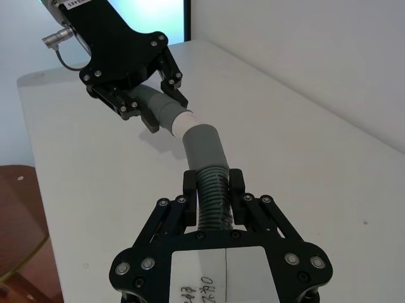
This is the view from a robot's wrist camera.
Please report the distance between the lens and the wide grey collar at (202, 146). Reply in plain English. Judging by eye, the wide grey collar at (202, 146) is 178 millimetres from the camera.
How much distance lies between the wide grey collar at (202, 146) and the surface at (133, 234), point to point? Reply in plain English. A string stretched from the wide grey collar at (202, 146) to the surface at (133, 234) would measure 167 millimetres.
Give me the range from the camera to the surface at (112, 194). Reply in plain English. The depth of the surface at (112, 194) is 329 millimetres.
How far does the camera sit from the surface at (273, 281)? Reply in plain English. Judging by eye, the surface at (273, 281) is 101 millimetres from the camera.
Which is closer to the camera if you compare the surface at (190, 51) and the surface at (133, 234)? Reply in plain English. The nearer to the camera, of the surface at (190, 51) and the surface at (133, 234), is the surface at (133, 234).
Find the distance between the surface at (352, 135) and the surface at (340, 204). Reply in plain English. The distance of the surface at (352, 135) from the surface at (340, 204) is about 136 millimetres.
